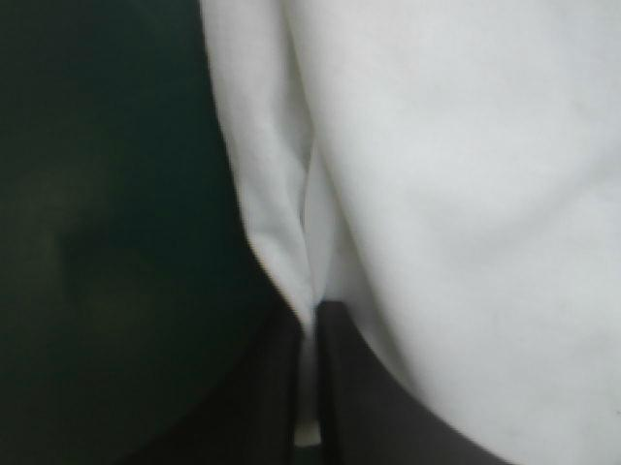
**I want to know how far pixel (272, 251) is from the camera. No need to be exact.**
11 cm

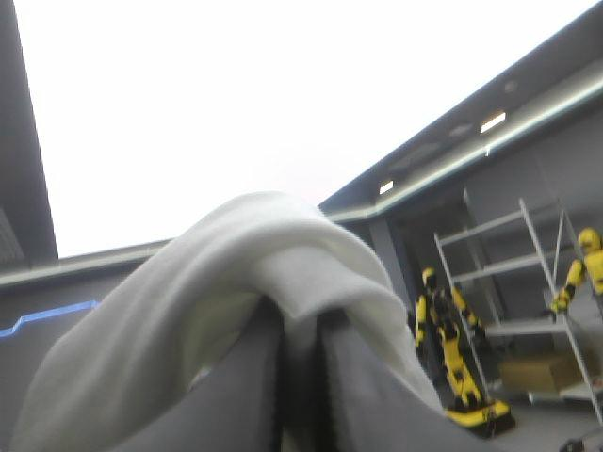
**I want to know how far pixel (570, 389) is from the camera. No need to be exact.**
396 cm

